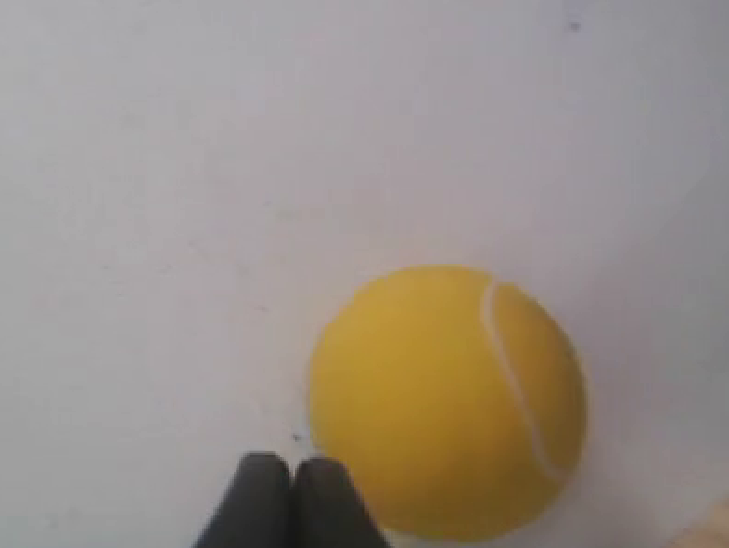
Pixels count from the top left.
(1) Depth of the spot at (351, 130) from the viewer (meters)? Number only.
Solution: 0.224
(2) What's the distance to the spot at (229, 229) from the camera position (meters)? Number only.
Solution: 0.218
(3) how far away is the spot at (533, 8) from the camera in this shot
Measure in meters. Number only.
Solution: 0.235
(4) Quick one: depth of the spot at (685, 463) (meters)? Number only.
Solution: 0.237
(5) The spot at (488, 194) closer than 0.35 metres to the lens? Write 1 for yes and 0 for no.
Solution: 1
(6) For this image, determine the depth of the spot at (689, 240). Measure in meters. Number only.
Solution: 0.240
